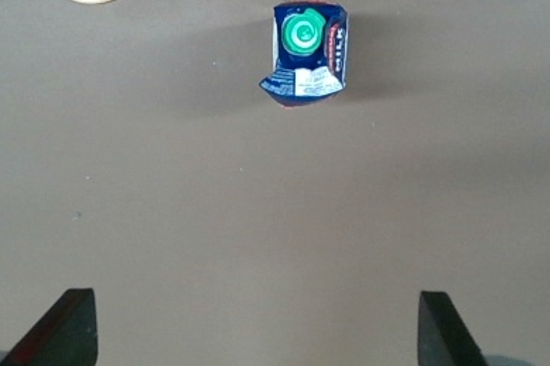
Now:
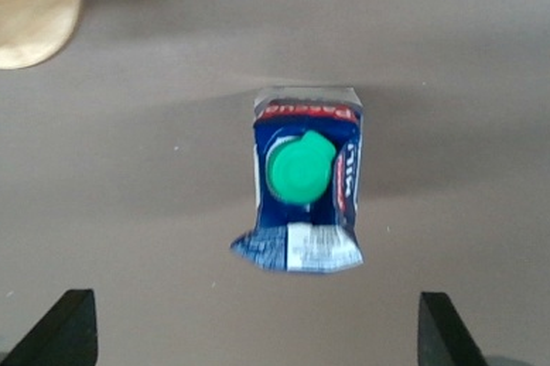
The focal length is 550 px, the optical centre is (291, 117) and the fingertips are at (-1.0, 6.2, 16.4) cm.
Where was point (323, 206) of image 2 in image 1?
[317, 56]
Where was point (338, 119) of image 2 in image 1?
[327, 4]
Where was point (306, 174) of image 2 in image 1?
[306, 35]
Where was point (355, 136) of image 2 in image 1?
[337, 16]
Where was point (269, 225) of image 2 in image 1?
[283, 68]
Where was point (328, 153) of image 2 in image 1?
[321, 22]
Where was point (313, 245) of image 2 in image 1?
[311, 82]
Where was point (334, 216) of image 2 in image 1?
[324, 62]
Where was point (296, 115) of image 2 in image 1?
[300, 2]
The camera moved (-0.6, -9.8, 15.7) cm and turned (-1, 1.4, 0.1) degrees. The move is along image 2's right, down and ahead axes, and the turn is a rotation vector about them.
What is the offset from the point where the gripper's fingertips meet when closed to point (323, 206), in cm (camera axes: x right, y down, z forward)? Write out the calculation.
Match in image 1: (317, 56)
Lens distortion: small
Without the rotation = (317, 56) rotated by (1, -1.4, -0.1) degrees = (303, 46)
Shift in y = 46 - 206 = -160 px
Pixels from centre = 46 - 117 = -71 px
Depth = (focal length × move down - pixels from centre × move ahead) / shift = (550 × (-9.8) - (-71) × 15.7) / (-160) = (-5390 - (-1114.7)) / (-160) = -4275.3 / (-160) = 26.7 cm
Right of the camera = (x - centre x) × depth / focal length = (323 - 291) × 26.7 / 550 = 1.6 cm
Down from the camera = (y - centre y) × depth / focal length = (206 - 117) × 26.7 / 550 = 4.3 cm
From the fingertips = (right, down, depth) - fingertips = (1.6, 4.3, 26.7) - (-1.0, 6.2, 16.4) = (2.6, -1.9, 10.3) cm
Between the fingers? no
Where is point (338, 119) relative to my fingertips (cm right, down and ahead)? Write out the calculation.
Match in image 1: (327, 4)
Lens distortion: small
Without the rotation = (327, 4) rotated by (1, -1.4, -0.1) degrees = (313, -6)
Shift in y = -6 - 119 = -125 px
Pixels from centre = -6 - 117 = -123 px
Depth = (focal length × move down - pixels from centre × move ahead) / shift = (550 × (-9.8) - (-123) × 15.7) / (-125) = (-5390 - (-1931.1)) / (-125) = -3458.9 / (-125) = 27.7 cm
Right of the camera = (x - centre x) × depth / focal length = (338 - 291) × 27.7 / 550 = 2.4 cm
Down from the camera = (y - centre y) × depth / focal length = (119 - 117) × 27.7 / 550 = 0.1 cm
From the fingertips = (right, down, depth) - fingertips = (2.4, 0.1, 27.7) - (-1.0, 6.2, 16.4) = (3.4, -6.1, 11.3) cm
Between the fingers? no
